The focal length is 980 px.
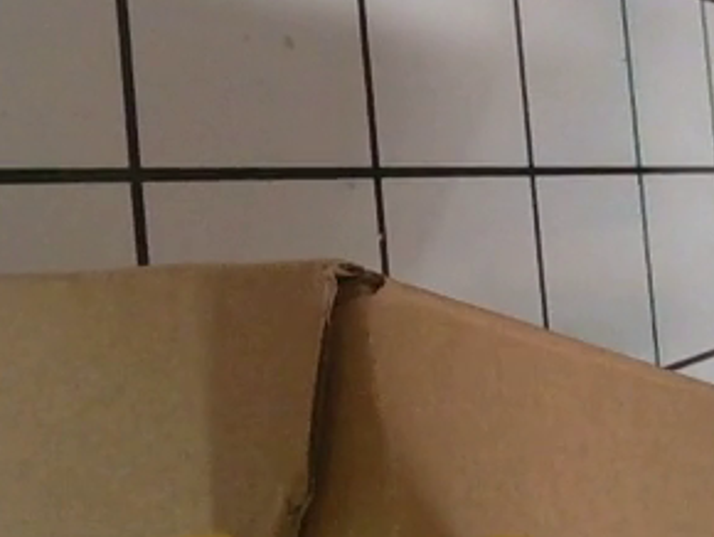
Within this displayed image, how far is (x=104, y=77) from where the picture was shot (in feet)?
0.84

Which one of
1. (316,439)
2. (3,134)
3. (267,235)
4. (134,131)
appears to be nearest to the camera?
(316,439)

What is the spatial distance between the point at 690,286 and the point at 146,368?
45.1 centimetres

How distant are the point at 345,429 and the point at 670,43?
0.48 m

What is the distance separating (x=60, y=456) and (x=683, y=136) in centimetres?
46.1

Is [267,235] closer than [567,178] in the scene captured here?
Yes

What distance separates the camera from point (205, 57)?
0.28 metres

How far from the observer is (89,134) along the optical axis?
250mm

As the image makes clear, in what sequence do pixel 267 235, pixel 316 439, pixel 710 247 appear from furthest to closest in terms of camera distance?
pixel 710 247 > pixel 267 235 > pixel 316 439

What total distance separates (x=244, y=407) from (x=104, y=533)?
1.13 inches

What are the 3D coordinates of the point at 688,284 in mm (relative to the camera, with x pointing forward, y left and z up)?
(518, -174, -8)

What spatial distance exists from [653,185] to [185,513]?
429 millimetres

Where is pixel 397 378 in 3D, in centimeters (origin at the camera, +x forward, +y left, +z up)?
(9.6, -0.4, -1.1)

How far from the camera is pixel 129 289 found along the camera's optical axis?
12.5 cm

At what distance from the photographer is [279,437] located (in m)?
0.10

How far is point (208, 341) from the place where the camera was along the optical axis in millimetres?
110

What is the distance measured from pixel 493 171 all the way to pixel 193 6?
0.15 m

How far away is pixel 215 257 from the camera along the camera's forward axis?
0.28 m

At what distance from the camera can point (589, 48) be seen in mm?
451

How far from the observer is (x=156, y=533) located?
4.30 inches

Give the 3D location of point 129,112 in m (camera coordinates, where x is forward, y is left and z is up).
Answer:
(0.260, 0.061, 0.042)

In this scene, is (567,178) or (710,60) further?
(710,60)

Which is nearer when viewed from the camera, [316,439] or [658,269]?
[316,439]
